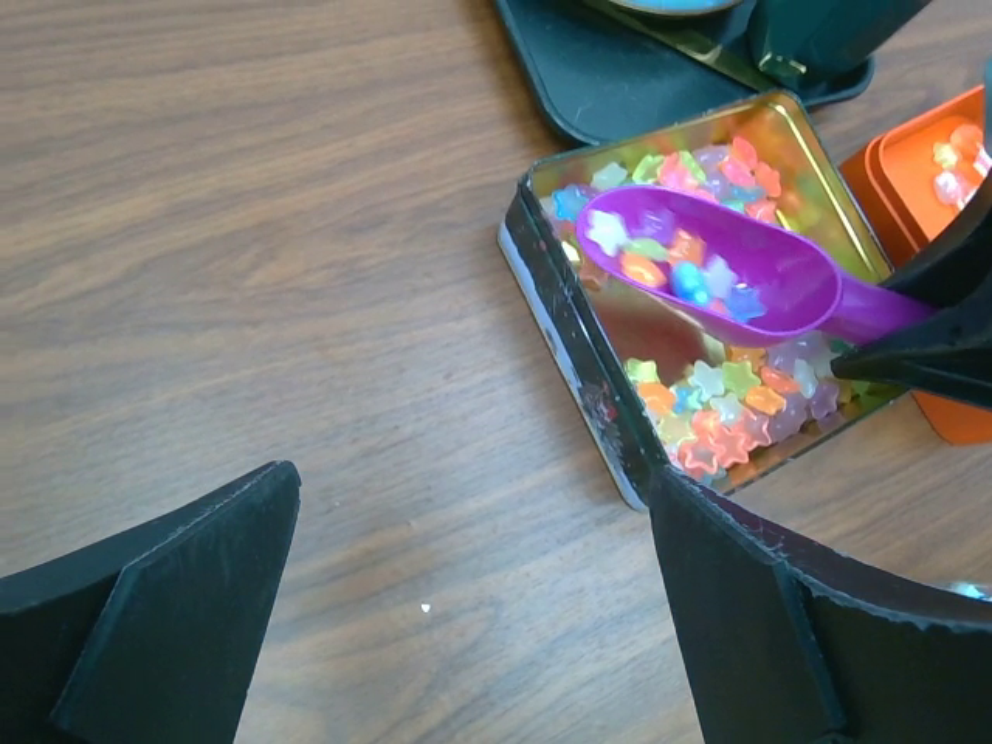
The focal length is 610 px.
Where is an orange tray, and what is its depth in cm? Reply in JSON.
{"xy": [887, 202], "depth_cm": 32.2}
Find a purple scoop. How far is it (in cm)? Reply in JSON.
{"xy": [808, 295], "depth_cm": 27.4}
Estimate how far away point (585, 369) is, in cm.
28.5
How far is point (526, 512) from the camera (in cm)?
28.8
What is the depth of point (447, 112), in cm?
33.0
